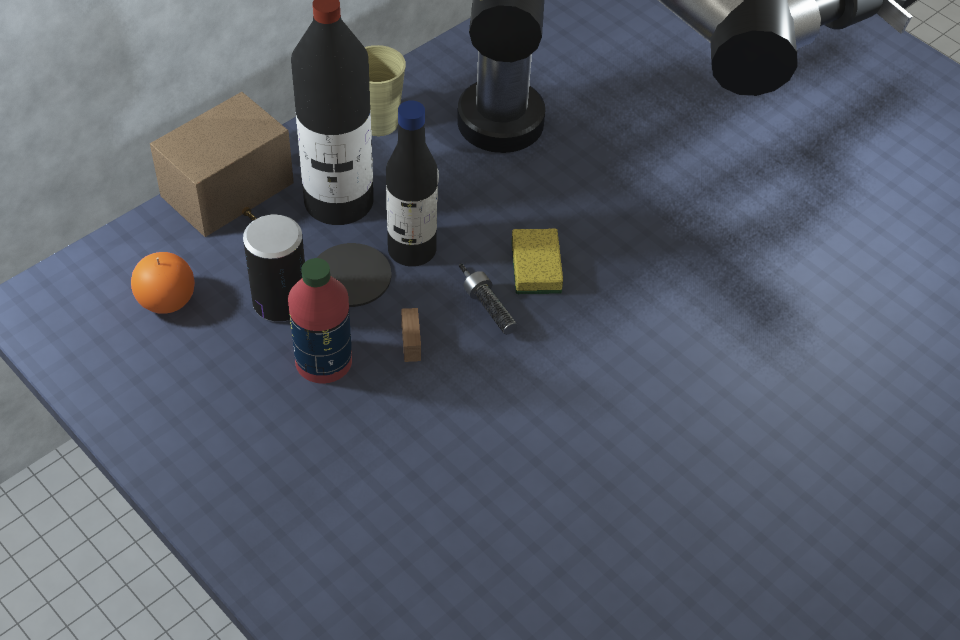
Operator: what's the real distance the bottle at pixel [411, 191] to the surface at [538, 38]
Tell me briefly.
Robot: Roughly 0.26 metres.
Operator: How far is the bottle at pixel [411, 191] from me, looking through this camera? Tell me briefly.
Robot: 1.61 metres from the camera.
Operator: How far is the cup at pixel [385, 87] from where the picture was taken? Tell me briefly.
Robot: About 1.77 metres from the camera.
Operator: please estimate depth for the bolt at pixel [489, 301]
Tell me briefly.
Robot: Its depth is about 1.65 metres.
